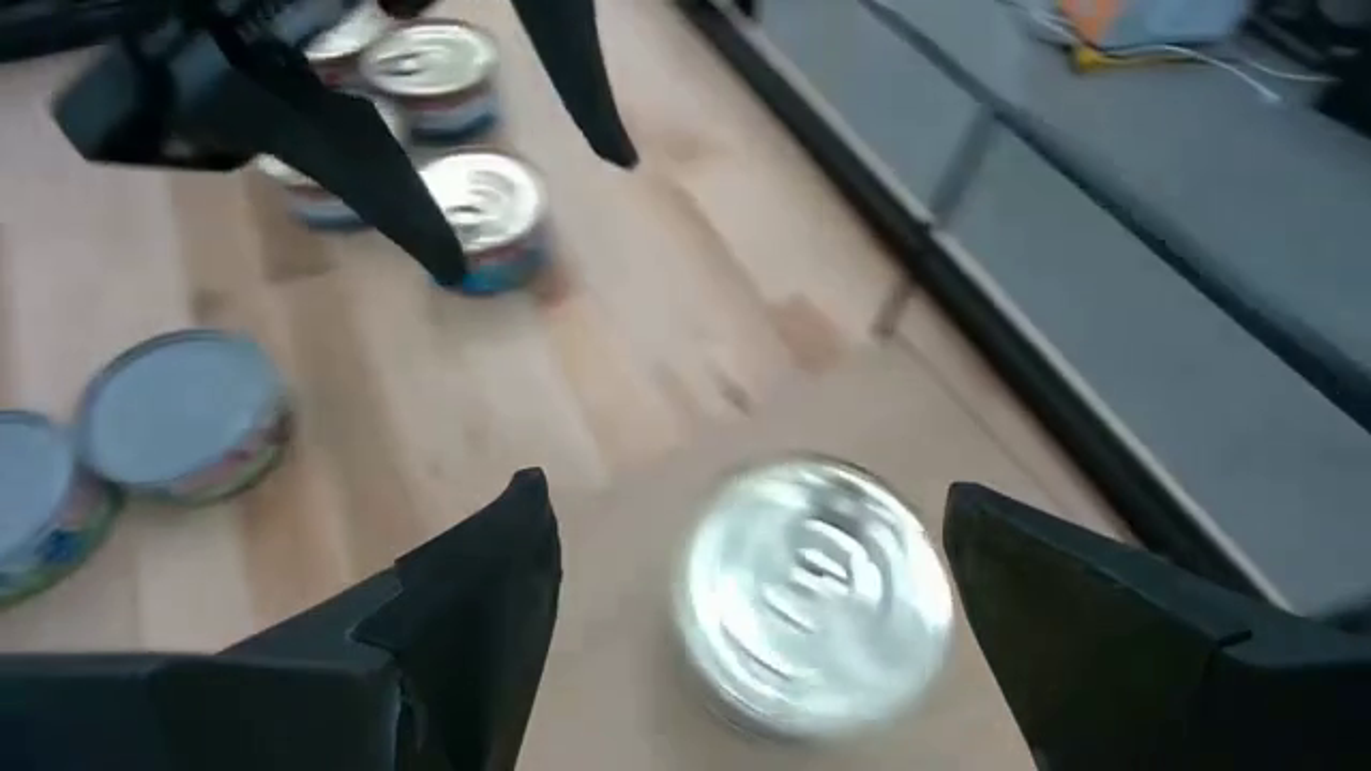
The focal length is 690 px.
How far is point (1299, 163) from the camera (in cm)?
185.8
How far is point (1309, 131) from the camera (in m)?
1.930
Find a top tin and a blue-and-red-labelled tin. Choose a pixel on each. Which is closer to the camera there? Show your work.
Top tin: pixel (431, 61), depth: about 45.8 cm
Blue-and-red-labelled tin: pixel (483, 183), depth: about 40.0 cm
Comparison: 40.0 < 45.8
Closer: blue-and-red-labelled tin
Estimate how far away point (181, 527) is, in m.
0.327
